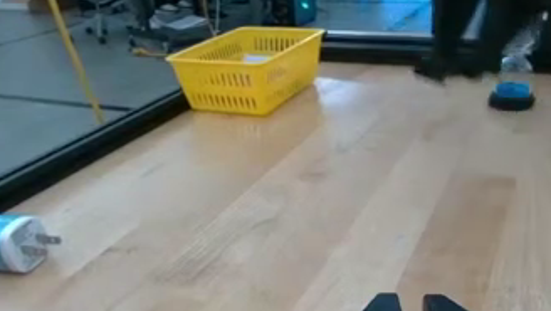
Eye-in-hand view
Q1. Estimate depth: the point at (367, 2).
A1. Roughly 4465 millimetres.

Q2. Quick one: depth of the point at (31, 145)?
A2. Roughly 2995 millimetres.

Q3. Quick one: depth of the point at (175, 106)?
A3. Roughly 590 millimetres.

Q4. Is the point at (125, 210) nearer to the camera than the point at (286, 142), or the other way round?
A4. The point at (125, 210).

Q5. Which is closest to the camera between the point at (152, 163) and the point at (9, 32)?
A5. The point at (152, 163).

